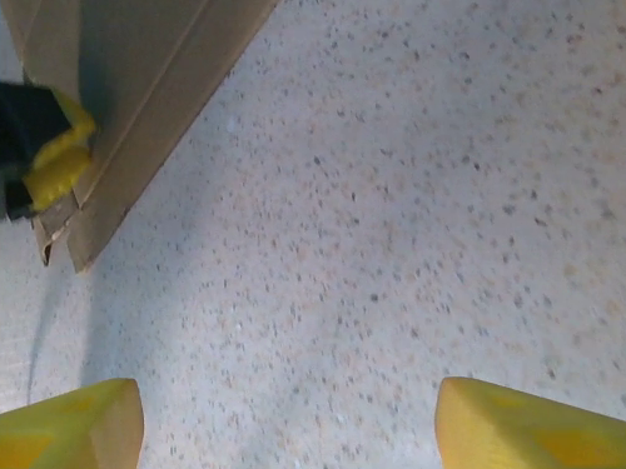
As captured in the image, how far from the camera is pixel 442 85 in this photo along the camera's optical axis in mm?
207

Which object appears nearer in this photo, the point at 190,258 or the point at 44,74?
the point at 190,258

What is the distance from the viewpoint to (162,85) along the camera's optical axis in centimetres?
33.8

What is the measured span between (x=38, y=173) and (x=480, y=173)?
318mm

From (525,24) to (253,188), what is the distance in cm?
15.6

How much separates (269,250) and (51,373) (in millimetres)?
317

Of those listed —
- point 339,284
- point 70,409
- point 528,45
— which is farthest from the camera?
point 339,284

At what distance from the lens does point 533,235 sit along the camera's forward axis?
0.604 ft

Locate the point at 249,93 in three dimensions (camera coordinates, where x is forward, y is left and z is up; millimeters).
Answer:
(282, 37, 82)

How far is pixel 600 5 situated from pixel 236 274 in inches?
8.32

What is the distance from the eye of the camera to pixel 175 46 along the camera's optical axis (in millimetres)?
327

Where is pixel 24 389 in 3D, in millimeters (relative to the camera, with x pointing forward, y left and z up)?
(501, 306, -165)

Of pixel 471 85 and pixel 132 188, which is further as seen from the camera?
pixel 132 188

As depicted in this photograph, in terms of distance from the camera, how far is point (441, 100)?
0.207 meters

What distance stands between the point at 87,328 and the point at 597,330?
378 mm

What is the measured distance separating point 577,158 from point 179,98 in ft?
0.800

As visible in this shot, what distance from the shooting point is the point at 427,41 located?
0.211 m

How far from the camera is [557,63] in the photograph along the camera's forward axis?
179 millimetres

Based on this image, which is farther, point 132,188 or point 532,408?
point 132,188

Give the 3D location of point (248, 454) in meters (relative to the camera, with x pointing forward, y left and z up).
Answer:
(0.279, 0.037, -0.125)

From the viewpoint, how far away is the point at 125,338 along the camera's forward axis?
0.368 m

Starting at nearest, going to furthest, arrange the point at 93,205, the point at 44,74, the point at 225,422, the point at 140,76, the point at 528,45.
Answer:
1. the point at 528,45
2. the point at 225,422
3. the point at 140,76
4. the point at 93,205
5. the point at 44,74

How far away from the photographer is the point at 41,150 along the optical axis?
30.9 centimetres
